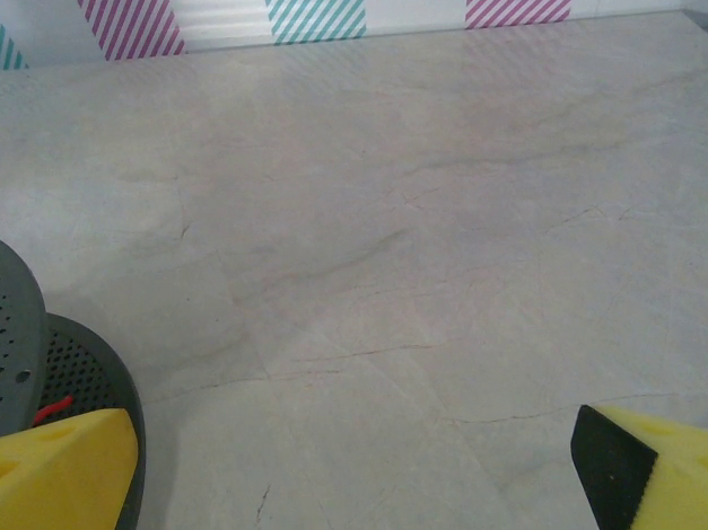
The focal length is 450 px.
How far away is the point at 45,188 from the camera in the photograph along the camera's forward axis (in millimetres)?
291

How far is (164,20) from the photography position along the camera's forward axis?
40.6 centimetres

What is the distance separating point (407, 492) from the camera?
0.154 m

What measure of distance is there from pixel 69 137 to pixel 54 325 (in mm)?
192

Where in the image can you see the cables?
[53, 408]

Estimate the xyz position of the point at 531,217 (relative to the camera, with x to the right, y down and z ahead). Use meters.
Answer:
(0.093, -0.025, 0.235)

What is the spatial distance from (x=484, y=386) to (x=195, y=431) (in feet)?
0.381

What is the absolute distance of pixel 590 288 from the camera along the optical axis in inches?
7.97

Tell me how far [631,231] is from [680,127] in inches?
4.15

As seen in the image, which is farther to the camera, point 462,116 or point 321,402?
point 462,116

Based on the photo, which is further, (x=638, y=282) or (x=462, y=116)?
(x=462, y=116)

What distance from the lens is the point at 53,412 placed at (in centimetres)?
17.6

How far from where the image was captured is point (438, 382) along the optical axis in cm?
17.9

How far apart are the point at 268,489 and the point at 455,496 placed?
6.6 cm

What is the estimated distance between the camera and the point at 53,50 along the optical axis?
1.421 ft

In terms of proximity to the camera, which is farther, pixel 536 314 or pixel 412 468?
pixel 536 314

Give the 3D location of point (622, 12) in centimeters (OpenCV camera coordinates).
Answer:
(23.2, -21.8, 38.4)

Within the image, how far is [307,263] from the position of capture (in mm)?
227
